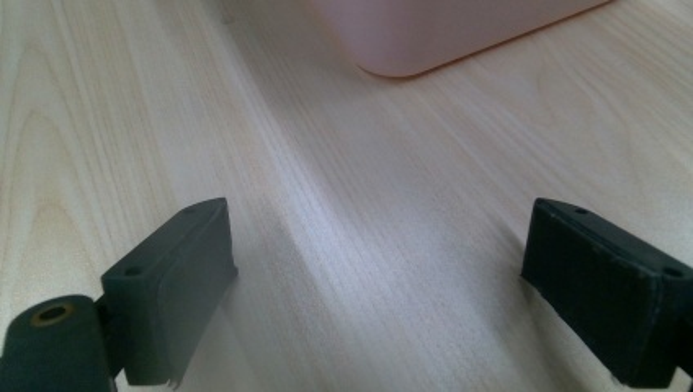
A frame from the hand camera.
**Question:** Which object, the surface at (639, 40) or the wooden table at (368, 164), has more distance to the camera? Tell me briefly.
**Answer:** The surface at (639, 40) is farther.

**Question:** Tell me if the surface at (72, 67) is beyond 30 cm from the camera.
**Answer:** no

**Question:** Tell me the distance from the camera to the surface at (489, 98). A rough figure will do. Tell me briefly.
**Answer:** 13 cm or so.

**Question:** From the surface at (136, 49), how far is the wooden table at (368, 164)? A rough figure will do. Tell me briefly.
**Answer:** Roughly 11 cm in a straight line.

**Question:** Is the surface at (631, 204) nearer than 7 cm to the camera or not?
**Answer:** no

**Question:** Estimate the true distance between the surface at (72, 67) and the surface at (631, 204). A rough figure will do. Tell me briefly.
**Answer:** It's about 21 cm.

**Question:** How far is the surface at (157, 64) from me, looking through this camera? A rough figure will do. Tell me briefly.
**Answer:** It's about 14 cm away.

